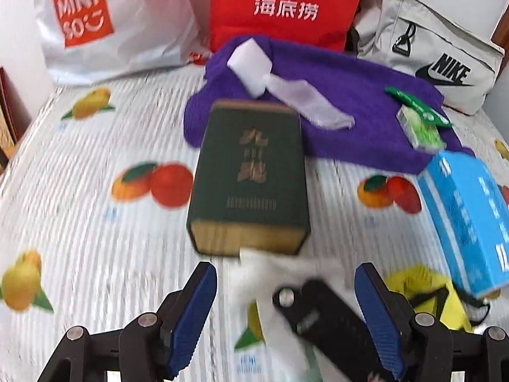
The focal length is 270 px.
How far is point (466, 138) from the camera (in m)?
0.393
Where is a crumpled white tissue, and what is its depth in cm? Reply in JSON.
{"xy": [273, 275], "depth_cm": 18.8}
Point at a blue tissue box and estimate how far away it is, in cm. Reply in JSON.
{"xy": [472, 219], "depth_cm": 20.8}
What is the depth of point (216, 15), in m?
0.320
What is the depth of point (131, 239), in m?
0.196
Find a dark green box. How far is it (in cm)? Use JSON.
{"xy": [247, 180], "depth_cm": 17.4}
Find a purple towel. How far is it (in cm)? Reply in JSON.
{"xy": [355, 106], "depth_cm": 34.8}
